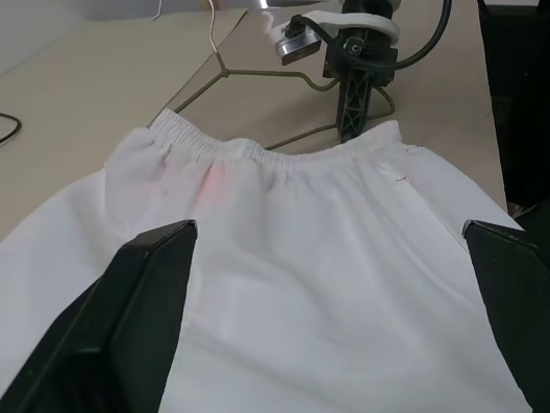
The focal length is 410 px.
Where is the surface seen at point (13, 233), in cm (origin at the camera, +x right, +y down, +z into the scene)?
(-24.2, 2.5, 38.6)

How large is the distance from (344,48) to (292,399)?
28.6 cm

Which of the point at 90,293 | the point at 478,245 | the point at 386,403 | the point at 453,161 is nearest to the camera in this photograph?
the point at 90,293

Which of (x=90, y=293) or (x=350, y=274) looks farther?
(x=350, y=274)

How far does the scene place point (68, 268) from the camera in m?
0.324

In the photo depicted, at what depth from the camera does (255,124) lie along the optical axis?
0.457m

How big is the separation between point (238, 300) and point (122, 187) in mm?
186

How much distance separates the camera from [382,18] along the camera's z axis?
0.353m

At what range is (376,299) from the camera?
0.841 ft

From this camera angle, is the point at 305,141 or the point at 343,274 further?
the point at 305,141

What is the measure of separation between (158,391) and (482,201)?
284mm

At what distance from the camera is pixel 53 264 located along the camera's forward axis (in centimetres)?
33.2

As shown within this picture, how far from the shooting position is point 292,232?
312 mm

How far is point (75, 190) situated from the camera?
412 millimetres

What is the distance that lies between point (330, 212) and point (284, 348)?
112 millimetres

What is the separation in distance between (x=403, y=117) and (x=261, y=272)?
0.740ft

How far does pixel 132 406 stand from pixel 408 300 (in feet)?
0.697

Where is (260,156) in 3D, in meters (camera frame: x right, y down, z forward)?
(-0.013, -0.046, 0.384)

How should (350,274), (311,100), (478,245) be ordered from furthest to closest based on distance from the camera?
(311,100) → (350,274) → (478,245)

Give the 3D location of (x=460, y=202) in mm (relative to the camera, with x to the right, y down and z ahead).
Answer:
(138, -3, 300)

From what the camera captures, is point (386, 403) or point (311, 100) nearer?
point (386, 403)

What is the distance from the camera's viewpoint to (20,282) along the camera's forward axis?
33.1 cm

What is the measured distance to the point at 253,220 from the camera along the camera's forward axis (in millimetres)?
328
